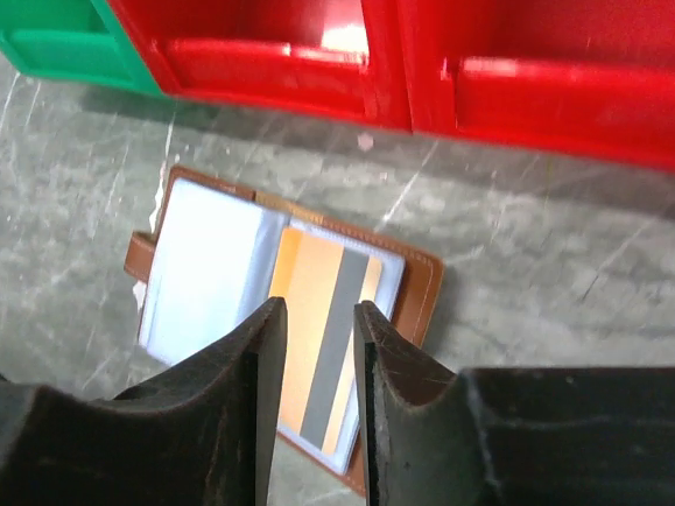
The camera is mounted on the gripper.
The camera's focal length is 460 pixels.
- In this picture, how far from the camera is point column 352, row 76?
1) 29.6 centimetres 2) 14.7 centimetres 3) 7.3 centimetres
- 2)
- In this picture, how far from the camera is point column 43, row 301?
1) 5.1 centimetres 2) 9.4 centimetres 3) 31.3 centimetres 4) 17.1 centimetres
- 3)
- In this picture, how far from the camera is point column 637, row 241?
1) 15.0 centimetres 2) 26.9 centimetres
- 1)
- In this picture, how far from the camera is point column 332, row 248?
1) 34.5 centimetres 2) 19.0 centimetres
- 2)
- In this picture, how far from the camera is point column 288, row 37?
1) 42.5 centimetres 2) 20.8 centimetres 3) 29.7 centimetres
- 2)
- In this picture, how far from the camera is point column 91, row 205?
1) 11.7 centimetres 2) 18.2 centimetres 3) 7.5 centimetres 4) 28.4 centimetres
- 4)
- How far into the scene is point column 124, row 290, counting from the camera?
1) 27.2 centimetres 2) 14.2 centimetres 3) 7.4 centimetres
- 1)
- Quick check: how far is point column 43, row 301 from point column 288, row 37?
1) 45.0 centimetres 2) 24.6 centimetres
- 2)
